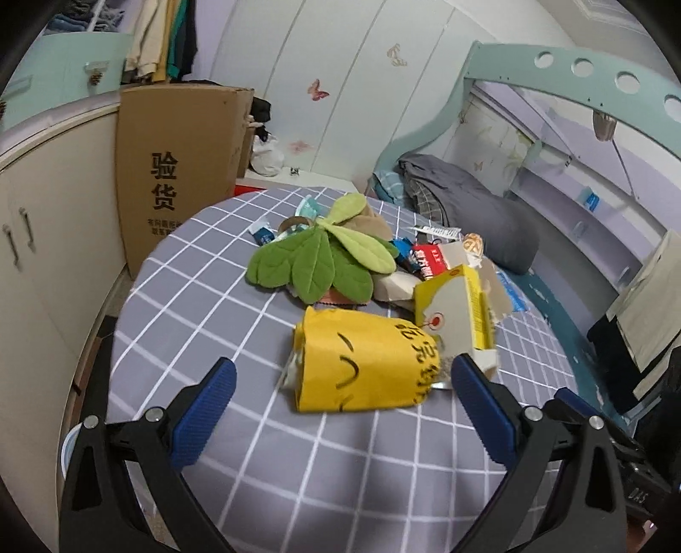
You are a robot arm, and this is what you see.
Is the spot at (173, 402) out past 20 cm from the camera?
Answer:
no
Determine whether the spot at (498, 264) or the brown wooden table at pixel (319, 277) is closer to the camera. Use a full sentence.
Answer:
I'd need a view that shows the brown wooden table, and this one doesn't.
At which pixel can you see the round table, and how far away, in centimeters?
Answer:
(221, 323), 17 cm
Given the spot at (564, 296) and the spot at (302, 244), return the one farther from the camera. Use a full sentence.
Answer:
Between the spot at (564, 296) and the spot at (302, 244), the one lying at greater depth is the spot at (564, 296).
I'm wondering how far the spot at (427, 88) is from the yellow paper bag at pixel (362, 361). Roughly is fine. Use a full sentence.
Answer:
Between the yellow paper bag at pixel (362, 361) and the spot at (427, 88), the distance is 170 cm.
